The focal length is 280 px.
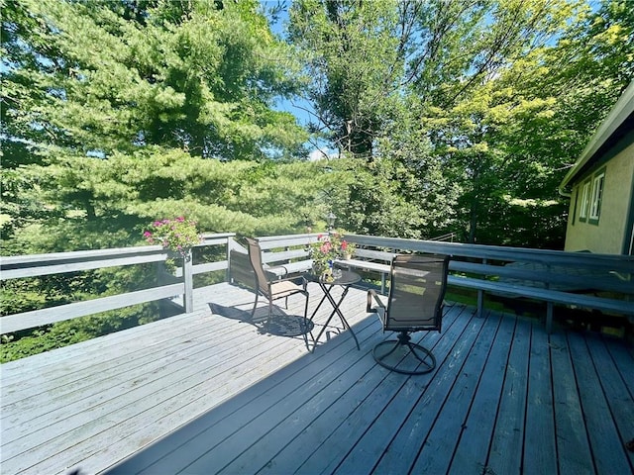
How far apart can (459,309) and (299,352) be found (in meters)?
2.51

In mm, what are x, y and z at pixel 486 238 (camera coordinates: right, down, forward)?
(7155, 63, 11898)

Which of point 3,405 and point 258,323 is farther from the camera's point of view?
point 258,323

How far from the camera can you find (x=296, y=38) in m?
9.55

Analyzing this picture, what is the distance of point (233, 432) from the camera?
1.73 meters

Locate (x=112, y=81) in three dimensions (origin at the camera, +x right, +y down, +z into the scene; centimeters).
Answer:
(-402, -307, 556)

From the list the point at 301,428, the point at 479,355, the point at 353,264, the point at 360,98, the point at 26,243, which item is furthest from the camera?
the point at 360,98

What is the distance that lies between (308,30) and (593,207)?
9325 mm

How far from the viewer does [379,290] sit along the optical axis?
191 inches

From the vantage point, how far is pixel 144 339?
2.88 meters

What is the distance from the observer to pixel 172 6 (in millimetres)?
7090

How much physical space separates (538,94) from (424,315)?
10877 millimetres

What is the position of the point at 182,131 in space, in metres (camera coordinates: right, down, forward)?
(-3.54, -2.81, 7.45)

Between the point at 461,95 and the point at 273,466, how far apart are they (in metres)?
12.6

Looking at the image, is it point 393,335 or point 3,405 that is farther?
point 393,335

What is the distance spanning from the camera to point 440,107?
11.0m

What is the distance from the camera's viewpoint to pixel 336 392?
214cm

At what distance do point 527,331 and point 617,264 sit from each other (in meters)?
1.10

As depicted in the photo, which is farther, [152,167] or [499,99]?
[499,99]

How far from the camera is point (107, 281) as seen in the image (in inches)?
277

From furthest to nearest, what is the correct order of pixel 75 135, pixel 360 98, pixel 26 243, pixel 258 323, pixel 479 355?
1. pixel 360 98
2. pixel 26 243
3. pixel 75 135
4. pixel 258 323
5. pixel 479 355

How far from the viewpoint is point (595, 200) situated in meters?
5.91

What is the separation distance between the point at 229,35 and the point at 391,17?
19.5ft
